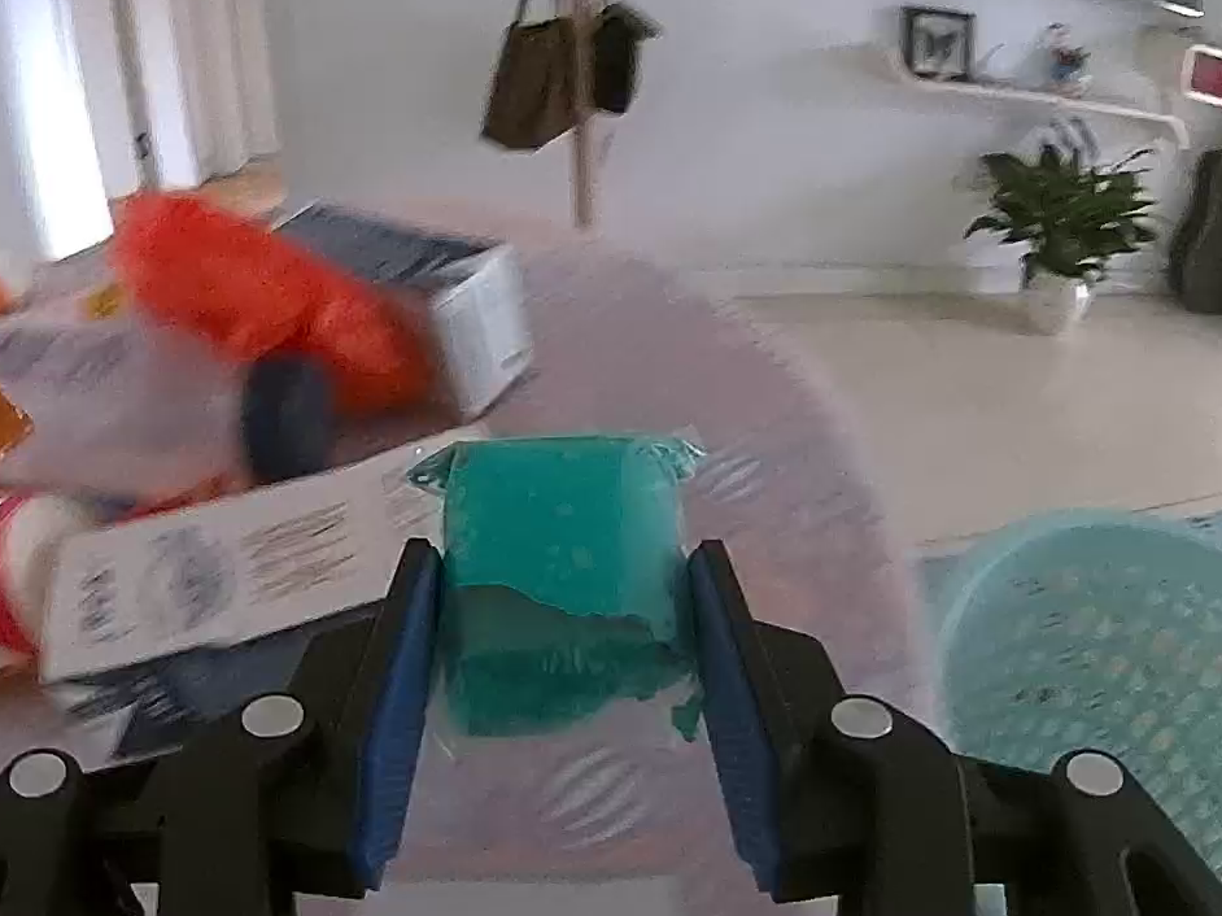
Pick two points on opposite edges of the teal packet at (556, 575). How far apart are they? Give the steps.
Actual size ≈ 4.1 cm
Endpoints: (556, 437), (556, 728)
Size in pixels = 728 - 437 = 291 px
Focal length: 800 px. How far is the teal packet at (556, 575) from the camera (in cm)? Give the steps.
Distance = focal length * actual size / size in pixels = 800 * 4.1 / 291 = 11.3 cm
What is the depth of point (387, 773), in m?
0.07
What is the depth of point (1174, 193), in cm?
178.6
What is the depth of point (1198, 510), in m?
1.21
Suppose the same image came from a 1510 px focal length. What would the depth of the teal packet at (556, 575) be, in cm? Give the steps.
Distance = focal length * actual size / size in pixels = 1510 * 4.1 / 291 = 21.3 cm
